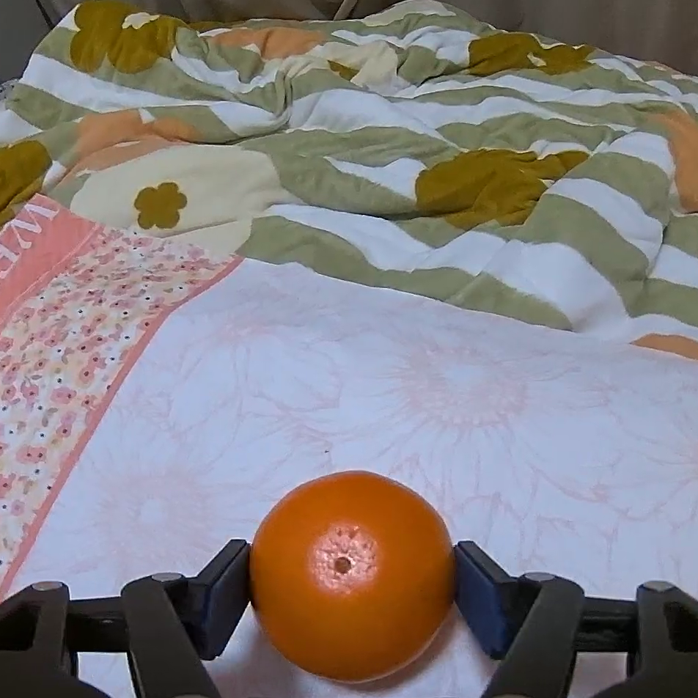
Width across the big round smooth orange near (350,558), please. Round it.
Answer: Roughly 5 cm
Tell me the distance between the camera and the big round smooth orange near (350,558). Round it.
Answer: Roughly 12 cm
